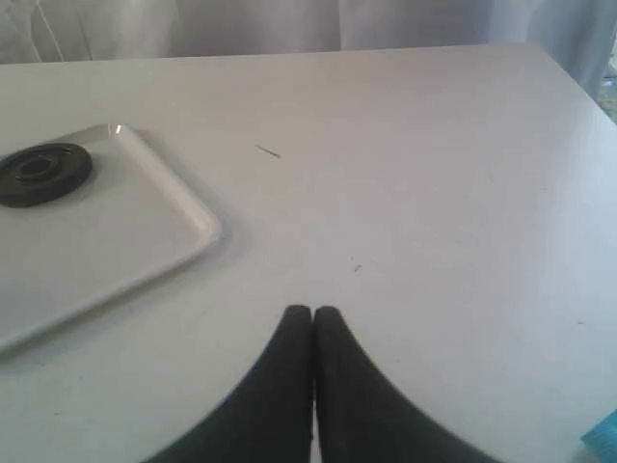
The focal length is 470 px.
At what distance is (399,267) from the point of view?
1.143 feet

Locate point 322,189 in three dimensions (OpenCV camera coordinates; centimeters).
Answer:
(1.4, -2.0, 42.9)

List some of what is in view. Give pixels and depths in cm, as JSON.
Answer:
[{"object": "tray", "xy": [117, 242], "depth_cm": 38.8}, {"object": "plate", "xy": [41, 173], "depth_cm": 44.6}]

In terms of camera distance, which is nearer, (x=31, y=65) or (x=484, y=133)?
(x=484, y=133)

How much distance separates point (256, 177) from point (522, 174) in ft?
0.790

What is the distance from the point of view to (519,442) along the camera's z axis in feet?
0.811

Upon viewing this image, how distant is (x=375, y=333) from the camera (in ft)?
1.000

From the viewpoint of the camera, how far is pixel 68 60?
741 mm

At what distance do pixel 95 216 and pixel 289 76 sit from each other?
0.324 meters

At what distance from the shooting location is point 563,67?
68.7 cm

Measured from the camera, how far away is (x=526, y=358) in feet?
0.934

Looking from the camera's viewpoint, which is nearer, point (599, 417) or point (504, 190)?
point (599, 417)

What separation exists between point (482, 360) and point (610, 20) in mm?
586

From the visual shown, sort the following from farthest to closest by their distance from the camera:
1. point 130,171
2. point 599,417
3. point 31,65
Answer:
1. point 31,65
2. point 130,171
3. point 599,417

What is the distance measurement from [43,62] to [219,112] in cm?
37.1

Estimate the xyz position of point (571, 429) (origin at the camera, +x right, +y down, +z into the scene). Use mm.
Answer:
(138, 114, 250)

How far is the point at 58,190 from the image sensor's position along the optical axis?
1.436 feet

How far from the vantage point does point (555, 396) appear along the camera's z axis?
0.869 feet
